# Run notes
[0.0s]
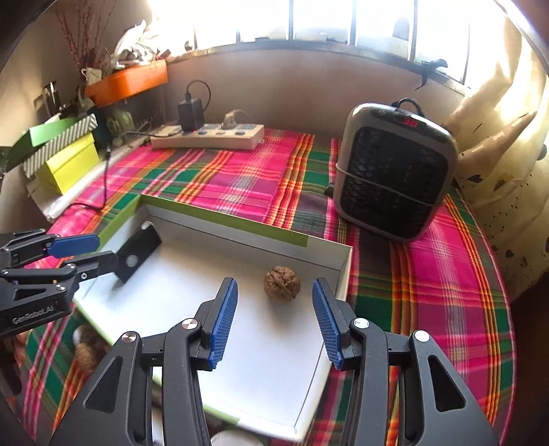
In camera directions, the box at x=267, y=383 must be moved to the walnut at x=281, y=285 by 10 mm right, 67 mm up and 31 mm forward.
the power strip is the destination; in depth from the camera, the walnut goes farther
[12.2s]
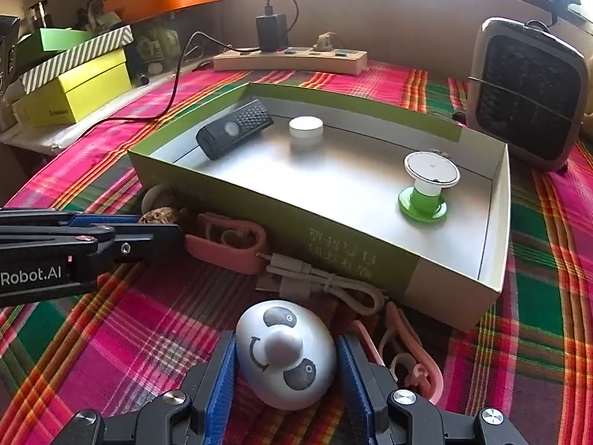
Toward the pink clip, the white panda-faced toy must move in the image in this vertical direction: up.
